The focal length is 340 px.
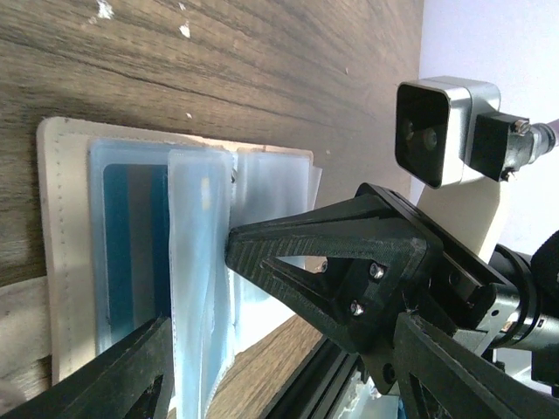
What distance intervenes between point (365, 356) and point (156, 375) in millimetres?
105

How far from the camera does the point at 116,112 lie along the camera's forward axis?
10.4 cm

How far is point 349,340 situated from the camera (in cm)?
15.1

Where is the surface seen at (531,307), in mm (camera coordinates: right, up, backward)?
(123, -47, -167)

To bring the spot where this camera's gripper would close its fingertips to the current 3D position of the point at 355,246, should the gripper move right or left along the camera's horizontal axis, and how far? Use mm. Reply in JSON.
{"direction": "right", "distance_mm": 28}

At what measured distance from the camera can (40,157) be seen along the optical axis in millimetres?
85

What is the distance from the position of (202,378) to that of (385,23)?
1.360 feet

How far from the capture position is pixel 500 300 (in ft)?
0.407

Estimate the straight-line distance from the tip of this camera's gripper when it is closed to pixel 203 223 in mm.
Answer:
52

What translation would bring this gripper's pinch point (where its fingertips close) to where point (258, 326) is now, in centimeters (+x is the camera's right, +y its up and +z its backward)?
(-1.4, -2.7, -9.0)

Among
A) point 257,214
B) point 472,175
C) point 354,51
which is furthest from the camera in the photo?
point 354,51

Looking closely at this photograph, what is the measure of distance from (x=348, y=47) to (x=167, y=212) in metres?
0.238

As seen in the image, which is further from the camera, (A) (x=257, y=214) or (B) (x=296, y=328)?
(B) (x=296, y=328)

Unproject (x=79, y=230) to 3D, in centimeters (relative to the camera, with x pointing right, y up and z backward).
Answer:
(-5.7, -0.5, -9.5)

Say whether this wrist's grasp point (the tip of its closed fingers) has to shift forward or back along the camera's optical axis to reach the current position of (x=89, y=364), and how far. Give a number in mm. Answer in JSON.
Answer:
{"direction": "back", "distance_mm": 30}

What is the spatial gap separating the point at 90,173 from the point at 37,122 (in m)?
0.017

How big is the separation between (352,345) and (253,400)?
0.083 m

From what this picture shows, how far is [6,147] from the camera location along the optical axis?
0.080 meters

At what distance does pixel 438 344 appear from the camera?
7.2 centimetres

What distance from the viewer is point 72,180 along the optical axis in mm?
92

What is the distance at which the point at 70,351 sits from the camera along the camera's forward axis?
0.319 feet

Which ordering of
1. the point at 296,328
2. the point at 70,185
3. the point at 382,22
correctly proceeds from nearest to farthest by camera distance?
the point at 70,185
the point at 296,328
the point at 382,22

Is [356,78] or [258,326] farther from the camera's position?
[356,78]

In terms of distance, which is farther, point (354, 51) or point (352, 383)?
point (352, 383)

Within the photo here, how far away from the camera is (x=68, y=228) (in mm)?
93

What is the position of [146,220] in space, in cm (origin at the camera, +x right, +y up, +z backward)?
(-4.5, -0.3, -11.3)

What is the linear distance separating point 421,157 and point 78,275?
0.139 metres
